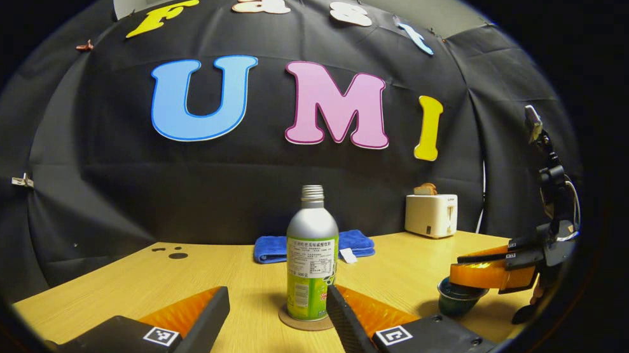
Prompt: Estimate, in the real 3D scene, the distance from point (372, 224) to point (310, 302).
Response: Just about 492 mm.

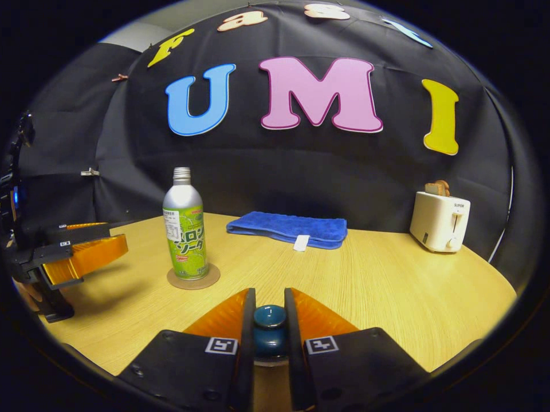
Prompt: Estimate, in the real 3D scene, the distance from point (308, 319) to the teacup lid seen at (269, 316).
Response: Just about 29 mm.

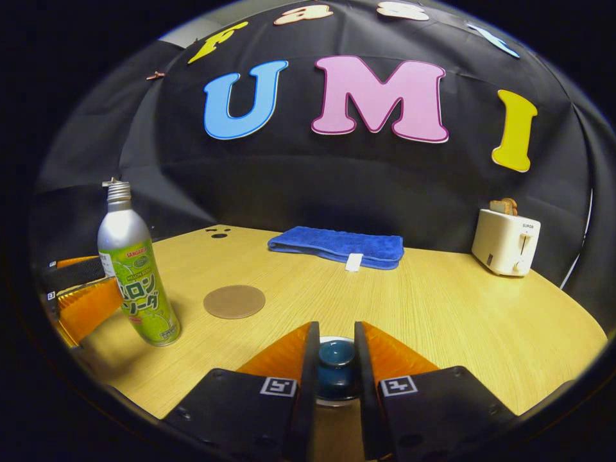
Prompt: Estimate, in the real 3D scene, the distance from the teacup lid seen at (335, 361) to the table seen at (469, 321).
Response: Just about 260 mm.

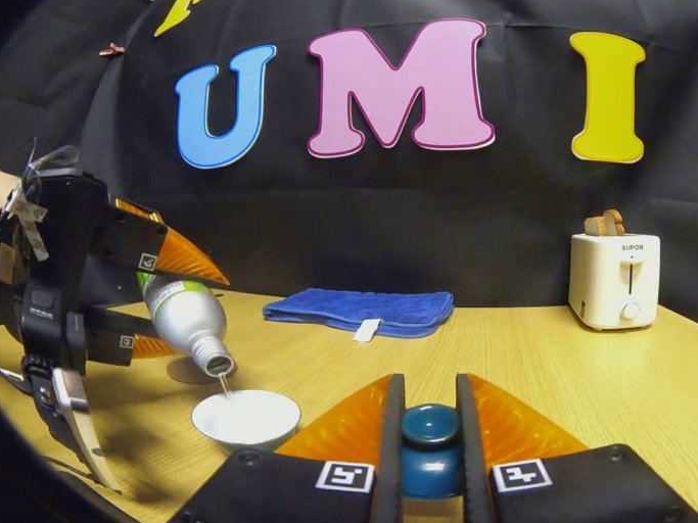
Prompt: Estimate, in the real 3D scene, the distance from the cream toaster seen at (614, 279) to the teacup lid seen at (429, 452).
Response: Just about 457 mm.

